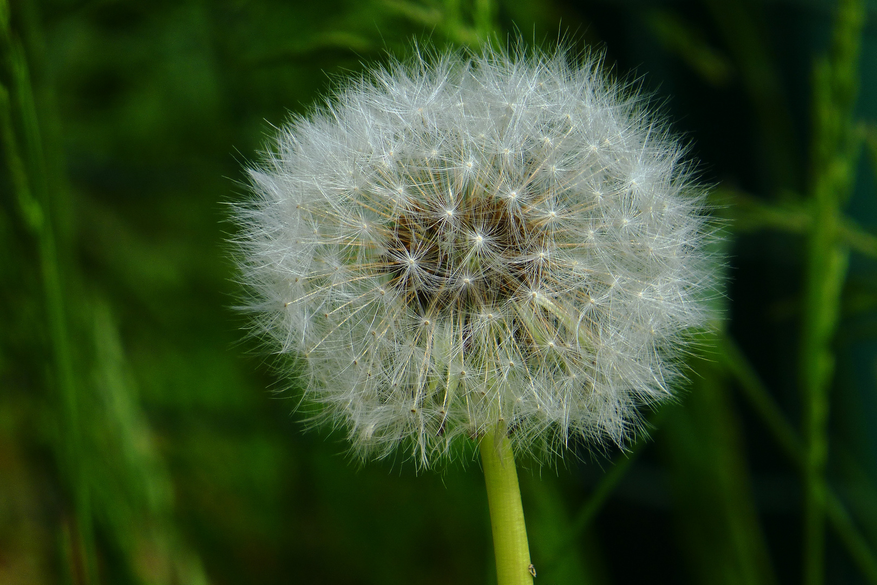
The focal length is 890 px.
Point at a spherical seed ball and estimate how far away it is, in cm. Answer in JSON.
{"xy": [479, 252], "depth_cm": 8.1}
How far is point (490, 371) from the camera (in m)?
0.08
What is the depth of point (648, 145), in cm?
9.2
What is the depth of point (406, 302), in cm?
8.3
